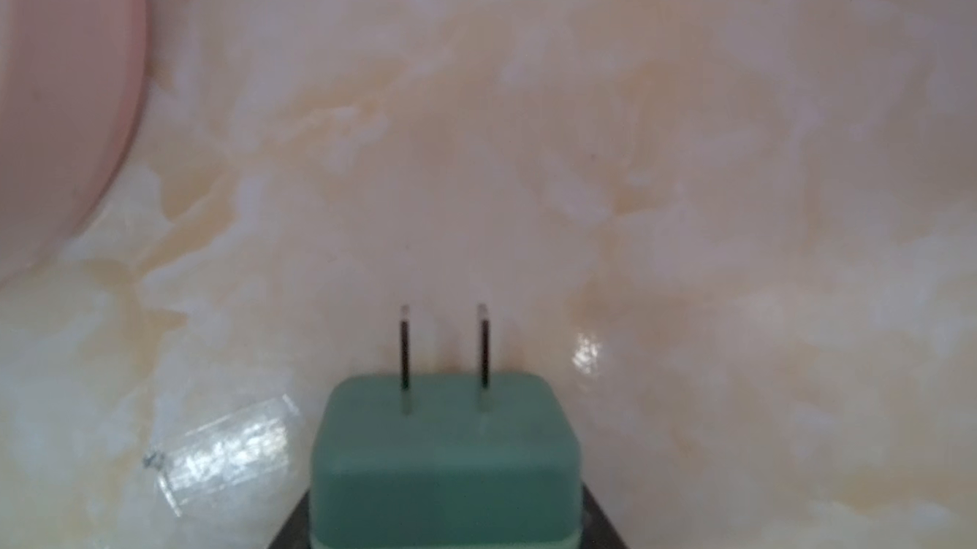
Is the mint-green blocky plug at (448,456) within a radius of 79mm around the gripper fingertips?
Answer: Yes
